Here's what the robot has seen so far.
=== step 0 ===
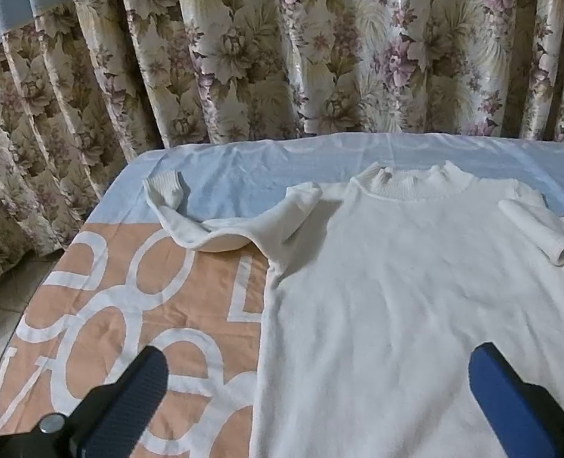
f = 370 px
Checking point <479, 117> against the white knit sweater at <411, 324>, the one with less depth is the white knit sweater at <411, 324>.
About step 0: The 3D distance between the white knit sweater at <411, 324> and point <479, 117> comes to 24.4in.
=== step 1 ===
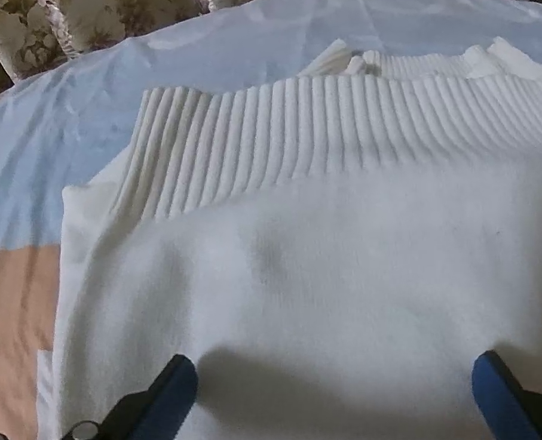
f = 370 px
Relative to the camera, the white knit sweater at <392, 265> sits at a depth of 5.0in.
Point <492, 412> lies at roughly 3.1in from the camera.
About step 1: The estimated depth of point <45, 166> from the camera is 9.3in.
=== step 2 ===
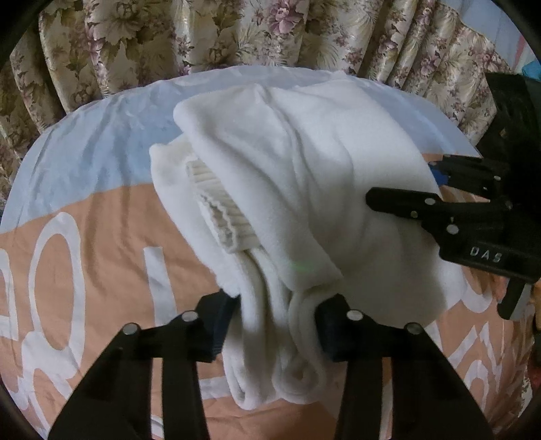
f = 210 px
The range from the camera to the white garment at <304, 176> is 4.8in.
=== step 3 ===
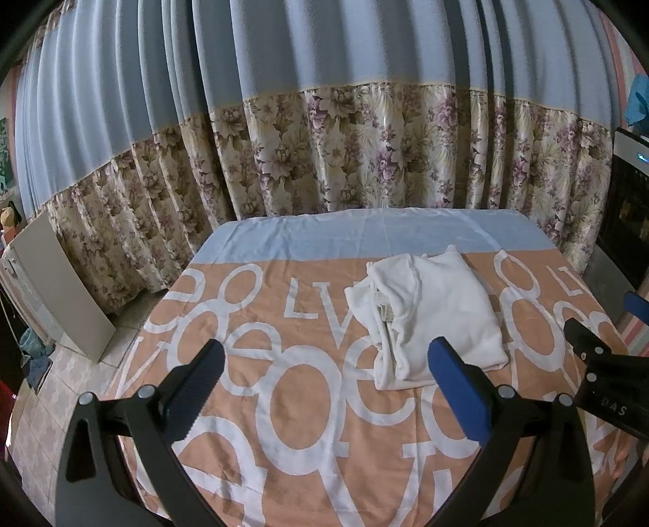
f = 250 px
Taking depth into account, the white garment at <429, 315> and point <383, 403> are 5.5in apart.
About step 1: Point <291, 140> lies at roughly 7.3in from the camera.
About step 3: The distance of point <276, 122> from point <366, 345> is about 30.2in.
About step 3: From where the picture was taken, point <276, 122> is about 29.6in away.
